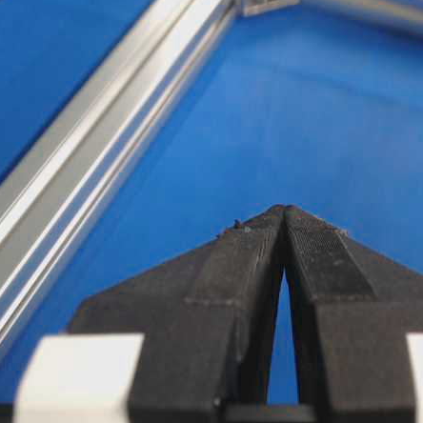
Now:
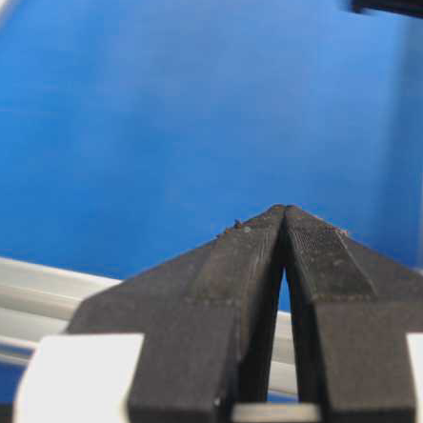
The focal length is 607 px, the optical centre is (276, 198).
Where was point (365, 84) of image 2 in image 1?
out of view
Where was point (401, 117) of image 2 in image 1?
out of view
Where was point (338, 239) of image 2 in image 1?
on the gripper
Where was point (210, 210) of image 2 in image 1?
out of view
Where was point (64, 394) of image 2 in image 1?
on the gripper
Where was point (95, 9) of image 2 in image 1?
[243, 155]
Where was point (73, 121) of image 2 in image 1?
hidden
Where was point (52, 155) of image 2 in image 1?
hidden
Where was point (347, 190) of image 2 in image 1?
out of view
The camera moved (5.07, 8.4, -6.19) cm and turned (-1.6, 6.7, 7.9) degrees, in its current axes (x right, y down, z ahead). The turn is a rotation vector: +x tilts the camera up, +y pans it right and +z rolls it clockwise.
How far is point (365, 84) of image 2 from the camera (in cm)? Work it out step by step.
Match in image 1: out of view, so can't triangulate
Depth ≈ 32.2 cm
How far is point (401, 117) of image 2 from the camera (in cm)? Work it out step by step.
Match in image 1: out of view, so can't triangulate
Depth ≈ 31.0 cm
